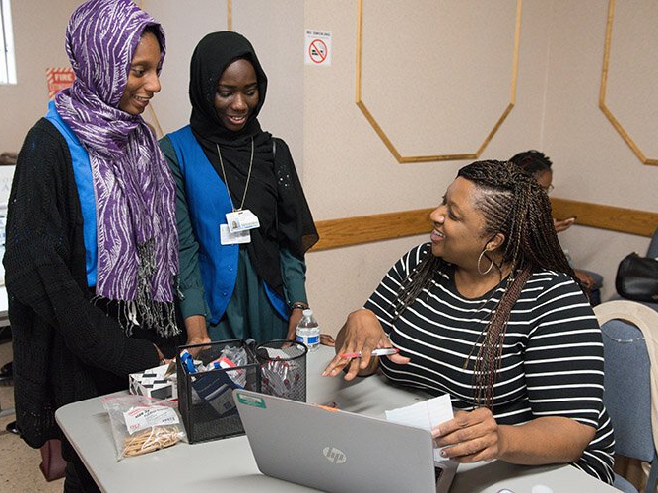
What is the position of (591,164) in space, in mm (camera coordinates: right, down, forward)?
(1724, -537, 4132)

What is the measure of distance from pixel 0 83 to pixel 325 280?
2816 millimetres

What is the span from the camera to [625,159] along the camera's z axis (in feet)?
12.9

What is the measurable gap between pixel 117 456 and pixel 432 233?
0.90 metres

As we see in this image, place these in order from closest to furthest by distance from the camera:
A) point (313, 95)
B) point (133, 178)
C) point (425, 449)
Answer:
point (425, 449) < point (133, 178) < point (313, 95)

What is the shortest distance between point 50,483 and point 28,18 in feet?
10.9

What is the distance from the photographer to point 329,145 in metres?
3.23

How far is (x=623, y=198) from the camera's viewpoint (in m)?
3.99

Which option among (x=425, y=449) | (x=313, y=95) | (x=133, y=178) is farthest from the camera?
(x=313, y=95)

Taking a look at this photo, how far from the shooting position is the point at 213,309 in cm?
201

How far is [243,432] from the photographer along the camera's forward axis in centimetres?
138

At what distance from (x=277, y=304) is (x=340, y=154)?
4.58 feet

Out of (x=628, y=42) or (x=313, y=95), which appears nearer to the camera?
(x=313, y=95)

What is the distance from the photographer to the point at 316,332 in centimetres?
190

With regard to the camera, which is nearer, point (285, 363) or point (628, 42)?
point (285, 363)

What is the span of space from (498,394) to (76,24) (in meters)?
1.35

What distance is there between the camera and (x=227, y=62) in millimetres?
1875

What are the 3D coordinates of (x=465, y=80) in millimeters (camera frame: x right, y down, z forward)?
(813, -992, 3763)

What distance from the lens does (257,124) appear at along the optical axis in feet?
6.90

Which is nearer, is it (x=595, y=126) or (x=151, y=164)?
(x=151, y=164)

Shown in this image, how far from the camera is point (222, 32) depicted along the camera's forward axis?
1.99 m

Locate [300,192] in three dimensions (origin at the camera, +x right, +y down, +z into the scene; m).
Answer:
(-0.09, -0.18, 2.15)

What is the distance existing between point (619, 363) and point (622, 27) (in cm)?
302
